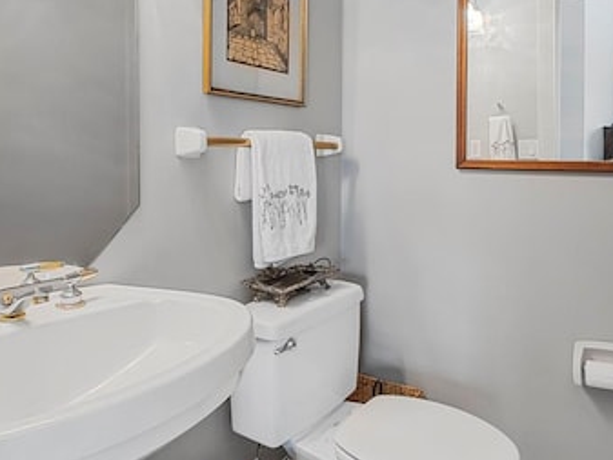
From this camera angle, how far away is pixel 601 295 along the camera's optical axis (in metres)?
1.55

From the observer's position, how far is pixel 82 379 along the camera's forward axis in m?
0.99

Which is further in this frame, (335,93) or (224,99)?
(335,93)

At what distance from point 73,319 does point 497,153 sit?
1.32m

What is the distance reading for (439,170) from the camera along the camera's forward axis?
1.80m

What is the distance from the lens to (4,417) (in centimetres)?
86

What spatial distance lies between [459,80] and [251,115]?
0.72 meters

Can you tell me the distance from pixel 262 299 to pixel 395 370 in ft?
2.30

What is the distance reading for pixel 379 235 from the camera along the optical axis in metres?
1.97

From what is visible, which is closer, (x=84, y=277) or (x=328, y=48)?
(x=84, y=277)

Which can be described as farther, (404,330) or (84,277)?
(404,330)

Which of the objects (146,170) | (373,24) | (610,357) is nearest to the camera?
(146,170)

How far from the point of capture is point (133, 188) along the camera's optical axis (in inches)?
50.4

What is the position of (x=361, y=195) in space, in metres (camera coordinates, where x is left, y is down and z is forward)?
(-0.22, -0.14, 1.99)

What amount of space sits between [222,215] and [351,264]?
0.70 metres

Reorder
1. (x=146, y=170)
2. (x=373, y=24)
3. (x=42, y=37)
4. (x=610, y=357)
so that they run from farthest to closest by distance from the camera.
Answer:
(x=373, y=24) > (x=610, y=357) > (x=146, y=170) > (x=42, y=37)

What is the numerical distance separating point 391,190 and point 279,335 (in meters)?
0.78

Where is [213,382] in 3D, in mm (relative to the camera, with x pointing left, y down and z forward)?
(126, 210, 763)

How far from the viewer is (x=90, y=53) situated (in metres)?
1.17

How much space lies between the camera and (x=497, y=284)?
5.65 feet

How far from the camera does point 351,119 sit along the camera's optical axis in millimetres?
1980

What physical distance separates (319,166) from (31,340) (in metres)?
1.16

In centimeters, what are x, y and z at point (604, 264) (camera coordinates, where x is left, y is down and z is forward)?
(-92, 10, 153)
